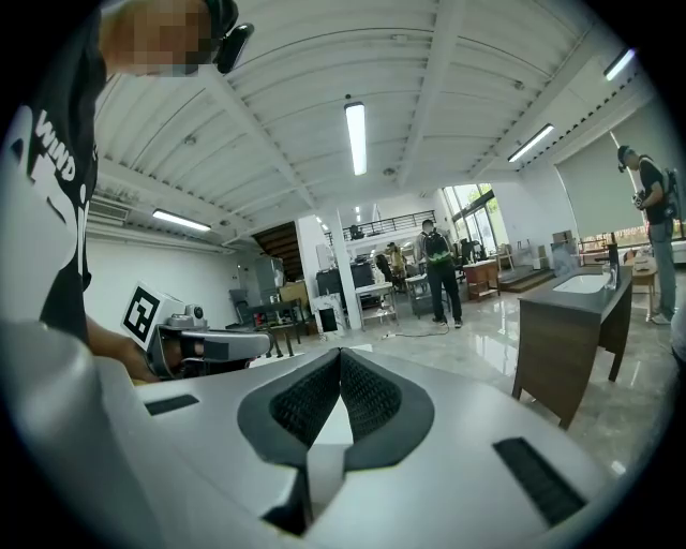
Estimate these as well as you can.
How far is the spot at pixel <346, 205> located from the spot at pixel <373, 176> in m? Leave out the unit.

0.85

Checking: how far is the spot at pixel <346, 205> from my camera right now in m? Leave out the unit.

3.48

Which has the larger depth value, the spot at pixel <206, 218> or the spot at pixel <374, 122>?

spot at pixel <206, 218>

What distance separates the spot at pixel <373, 176> from the camera in m? Leave out the unit.

3.01

I wonder if the spot at pixel <314, 237> is further away from the camera than the spot at pixel <296, 347>. Reply YES or NO.

YES

What distance is the spot at pixel <255, 138> from the camera at in m? Leave out the unit.

1.37

